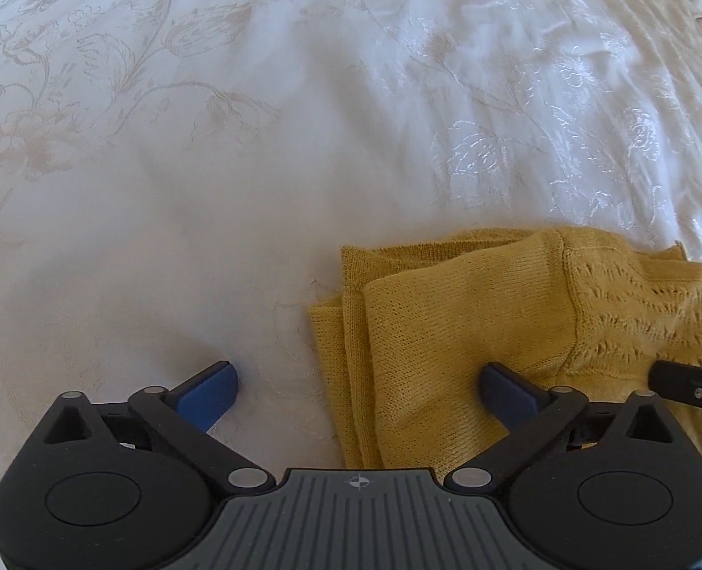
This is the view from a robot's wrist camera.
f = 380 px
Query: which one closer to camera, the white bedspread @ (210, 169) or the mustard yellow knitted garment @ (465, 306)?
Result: Pretty sure it's the mustard yellow knitted garment.
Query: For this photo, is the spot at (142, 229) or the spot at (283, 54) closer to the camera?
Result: The spot at (142, 229).
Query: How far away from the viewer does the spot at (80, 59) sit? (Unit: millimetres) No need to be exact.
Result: I'd say 152 millimetres.
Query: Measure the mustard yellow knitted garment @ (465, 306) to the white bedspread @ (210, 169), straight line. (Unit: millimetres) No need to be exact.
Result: Around 109 millimetres.
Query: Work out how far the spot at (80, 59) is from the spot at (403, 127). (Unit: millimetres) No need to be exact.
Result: About 197 millimetres, straight-line.
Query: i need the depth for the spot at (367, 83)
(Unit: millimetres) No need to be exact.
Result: The spot at (367, 83) sits about 159 millimetres away.
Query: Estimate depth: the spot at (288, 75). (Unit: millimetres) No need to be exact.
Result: I'd estimate 156 millimetres.
